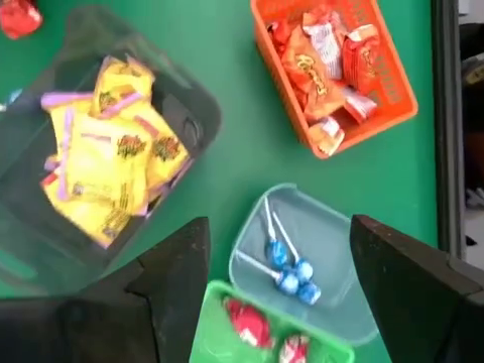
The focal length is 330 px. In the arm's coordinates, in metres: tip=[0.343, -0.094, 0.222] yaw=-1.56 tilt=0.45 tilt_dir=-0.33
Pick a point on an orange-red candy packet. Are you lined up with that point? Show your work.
Orange-red candy packet: pixel (321, 99)
Going straight down, the gripper lands at: (222, 212)
Gap right in the picture: about 0.085 m
Gap up in the picture: about 0.105 m
Picture right, in the arm's axes = (cos(yaw), sin(yaw)) = (cos(-1.56), sin(-1.56)) = (0.011, -1.000)
Picture up, in the arm's axes = (-sin(yaw), cos(yaw)) = (1.000, 0.011)
Move = gap right * picture right + gap up * picture up = 0.085 * (0.011, -1.000) + 0.105 * (1.000, 0.011) = (0.106, -0.084) m
Goal = tip + move = (0.343, -0.094) + (0.106, -0.084) = (0.449, -0.178) m
Distance to move = sqrt(0.106^2 + (-0.084)^2) = 0.135 m
Lined up (within 0.02 m)? 0.135 >= 0.02, so no
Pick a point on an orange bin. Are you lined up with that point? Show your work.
Orange bin: pixel (392, 95)
Going straight down, the gripper lands at: (222, 212)
Gap right in the picture: about 0.163 m
Gap up in the picture: about 0.115 m
Picture right, in the arm's axes = (cos(yaw), sin(yaw)) = (cos(-1.56), sin(-1.56)) = (0.011, -1.000)
Picture up, in the arm's axes = (-sin(yaw), cos(yaw)) = (1.000, 0.011)
Move = gap right * picture right + gap up * picture up = 0.163 * (0.011, -1.000) + 0.115 * (1.000, 0.011) = (0.117, -0.162) m
Goal = tip + move = (0.343, -0.094) + (0.117, -0.162) = (0.460, -0.256) m
Distance to move = sqrt(0.117^2 + (-0.162)^2) = 0.200 m
Lined up (within 0.02 m)? 0.200 >= 0.02, so no
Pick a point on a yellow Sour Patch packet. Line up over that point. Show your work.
Yellow Sour Patch packet: pixel (123, 84)
Going straight down, the gripper lands at: (222, 212)
Gap right in the picture: about -0.089 m
Gap up in the picture: about 0.111 m
Picture right, in the arm's axes = (cos(yaw), sin(yaw)) = (cos(-1.56), sin(-1.56)) = (0.011, -1.000)
Picture up, in the arm's axes = (-sin(yaw), cos(yaw)) = (1.000, 0.011)
Move = gap right * picture right + gap up * picture up = -0.089 * (0.011, -1.000) + 0.111 * (1.000, 0.011) = (0.110, 0.090) m
Goal = tip + move = (0.343, -0.094) + (0.110, 0.090) = (0.453, -0.004) m
Distance to move = sqrt(0.110^2 + 0.090^2) = 0.142 m
Already lined up (within 0.02 m)? 0.142 >= 0.02, so no
